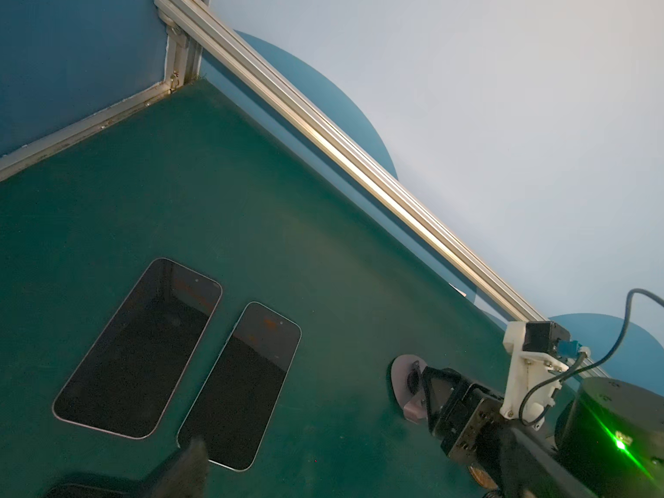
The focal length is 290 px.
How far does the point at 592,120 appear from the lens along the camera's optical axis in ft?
1.16

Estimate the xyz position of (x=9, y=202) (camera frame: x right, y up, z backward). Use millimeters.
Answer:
(-275, 36, -276)

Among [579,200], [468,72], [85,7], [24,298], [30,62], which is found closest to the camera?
[24,298]

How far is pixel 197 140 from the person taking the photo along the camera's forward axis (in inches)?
16.29

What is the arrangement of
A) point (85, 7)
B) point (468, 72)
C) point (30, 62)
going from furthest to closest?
point (468, 72), point (85, 7), point (30, 62)

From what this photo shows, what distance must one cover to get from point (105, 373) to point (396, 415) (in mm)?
314

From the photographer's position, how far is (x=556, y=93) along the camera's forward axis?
35.3 centimetres

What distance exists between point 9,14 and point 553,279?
72.6 centimetres

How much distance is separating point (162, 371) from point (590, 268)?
0.62m

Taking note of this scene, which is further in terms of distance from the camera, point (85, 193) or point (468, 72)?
point (468, 72)

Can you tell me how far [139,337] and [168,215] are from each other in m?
0.13

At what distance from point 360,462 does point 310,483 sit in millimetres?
64

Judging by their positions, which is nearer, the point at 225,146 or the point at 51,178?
the point at 51,178

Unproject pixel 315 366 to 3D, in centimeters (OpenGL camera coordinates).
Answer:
(-1.9, -13.2, -33.8)

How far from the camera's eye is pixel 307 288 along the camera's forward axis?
38.7 centimetres

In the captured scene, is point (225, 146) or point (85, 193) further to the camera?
point (225, 146)

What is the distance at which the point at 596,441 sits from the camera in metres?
0.14

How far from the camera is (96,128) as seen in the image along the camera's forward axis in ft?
1.17

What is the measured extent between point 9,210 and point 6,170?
41mm

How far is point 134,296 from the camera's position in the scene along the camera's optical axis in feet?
0.92

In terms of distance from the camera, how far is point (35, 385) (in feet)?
0.73

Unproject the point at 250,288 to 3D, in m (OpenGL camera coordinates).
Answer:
(-0.094, -0.046, -0.346)

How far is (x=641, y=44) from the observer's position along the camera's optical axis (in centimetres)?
30.6
